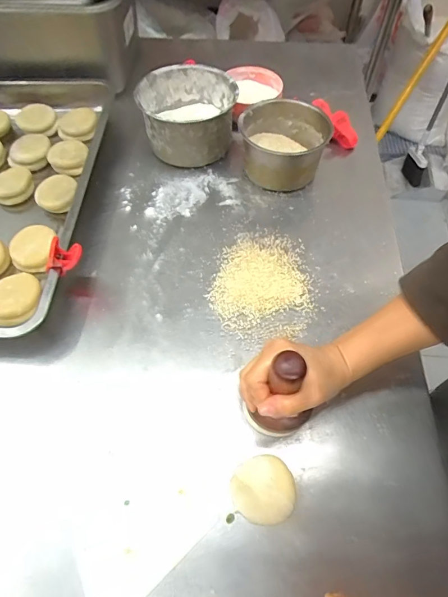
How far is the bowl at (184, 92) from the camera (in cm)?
62.1
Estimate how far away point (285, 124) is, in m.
0.557
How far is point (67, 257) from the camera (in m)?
0.440
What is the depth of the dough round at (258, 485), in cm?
36.9
